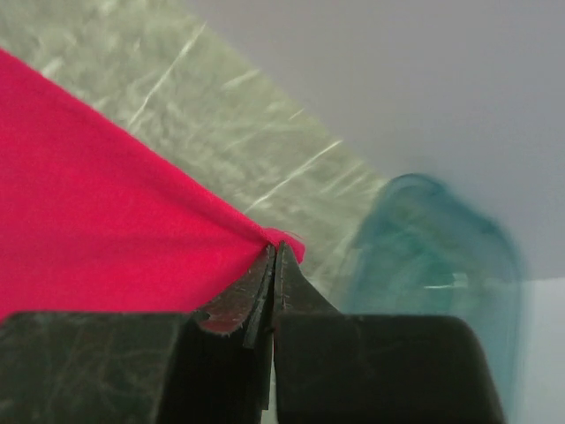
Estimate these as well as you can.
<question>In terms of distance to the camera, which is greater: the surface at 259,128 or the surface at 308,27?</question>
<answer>The surface at 259,128.</answer>
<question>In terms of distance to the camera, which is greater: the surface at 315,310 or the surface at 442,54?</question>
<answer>The surface at 442,54.</answer>
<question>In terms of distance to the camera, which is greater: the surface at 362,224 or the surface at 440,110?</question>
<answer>The surface at 362,224.</answer>
